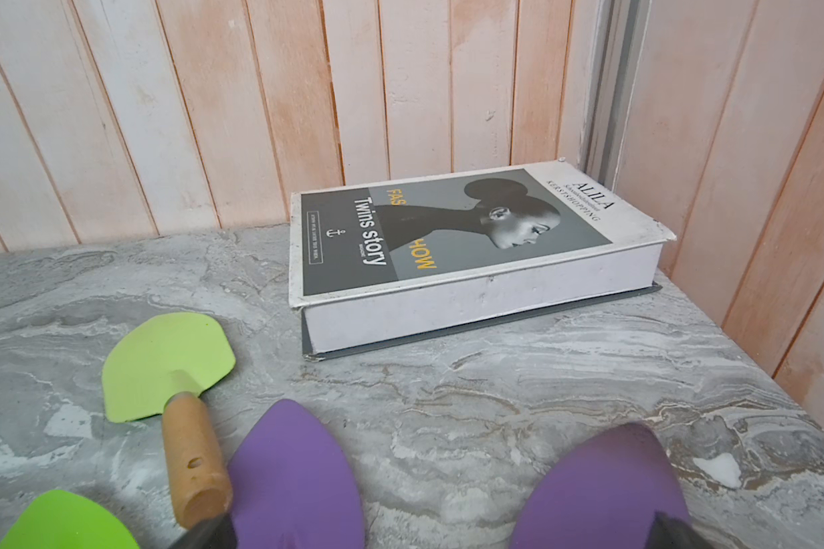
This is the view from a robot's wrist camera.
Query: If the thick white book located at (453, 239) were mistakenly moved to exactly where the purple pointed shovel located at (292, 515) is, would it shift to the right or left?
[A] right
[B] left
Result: B
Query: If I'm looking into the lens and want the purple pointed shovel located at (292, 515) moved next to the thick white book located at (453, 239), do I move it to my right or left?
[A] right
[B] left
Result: B
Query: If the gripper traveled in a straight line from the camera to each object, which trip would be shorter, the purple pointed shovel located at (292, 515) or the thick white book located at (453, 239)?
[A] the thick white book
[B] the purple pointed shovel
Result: B
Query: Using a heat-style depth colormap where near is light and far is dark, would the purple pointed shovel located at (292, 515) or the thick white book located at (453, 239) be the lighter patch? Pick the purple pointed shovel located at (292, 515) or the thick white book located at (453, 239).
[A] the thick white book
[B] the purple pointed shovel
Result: B
